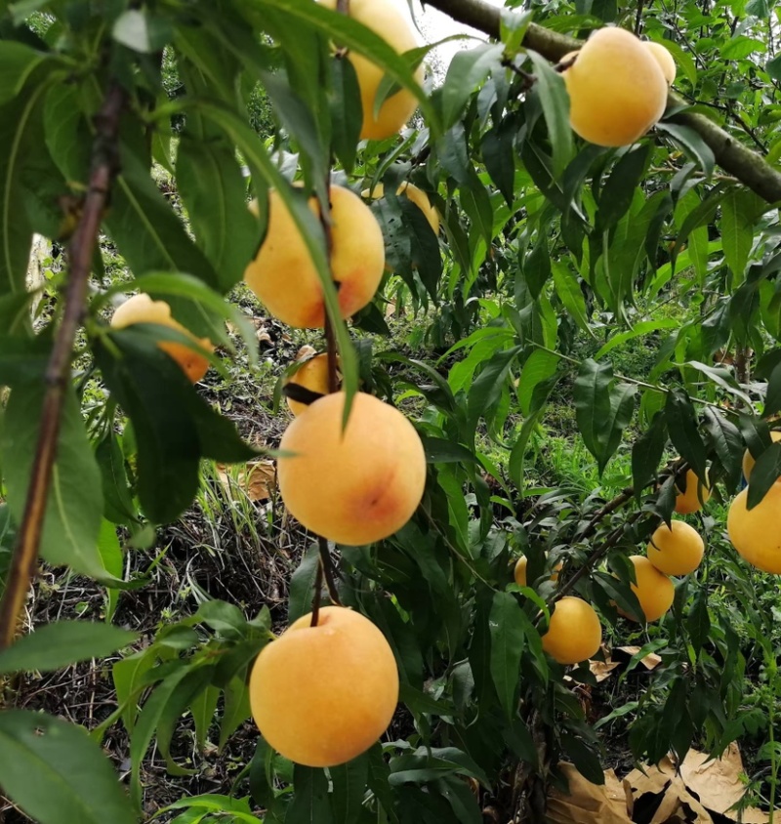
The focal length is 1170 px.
the yellow peach at <325, 688> observed depth (centimeters) = 53.0
the green leaf at <302, 223> distance from lens (centimeters) = 38.8
3D dist the point at <345, 499> to the green leaf at <302, 223> (centimeters) = 14.7
depth reading for the fallen leaf at <250, 479> (centimeters) = 165.6
proximity winner the point at <345, 499> vs the point at <21, 348> = point at <21, 348>
the point at <13, 193> depth (centimeters) = 46.0
camera range to the point at <126, 229> (centimeters) = 48.0
